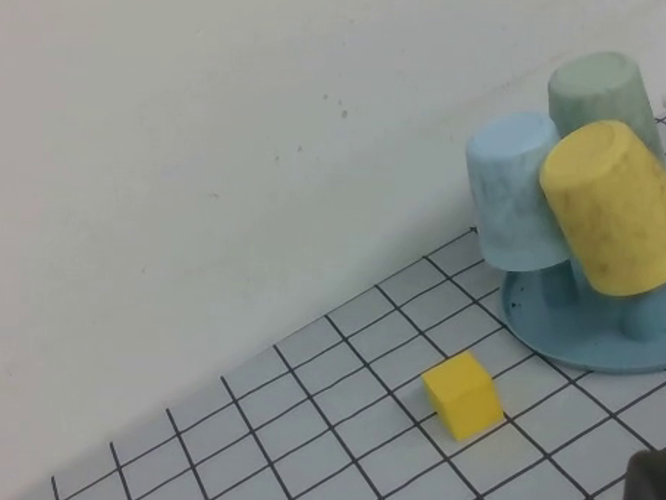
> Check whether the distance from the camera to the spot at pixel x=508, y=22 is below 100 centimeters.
yes
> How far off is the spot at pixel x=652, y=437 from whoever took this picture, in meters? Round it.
0.56
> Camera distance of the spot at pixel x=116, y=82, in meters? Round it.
0.63
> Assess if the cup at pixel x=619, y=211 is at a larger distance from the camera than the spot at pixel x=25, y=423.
no
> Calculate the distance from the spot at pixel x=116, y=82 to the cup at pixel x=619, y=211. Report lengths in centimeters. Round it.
35
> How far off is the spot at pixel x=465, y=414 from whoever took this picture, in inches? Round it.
24
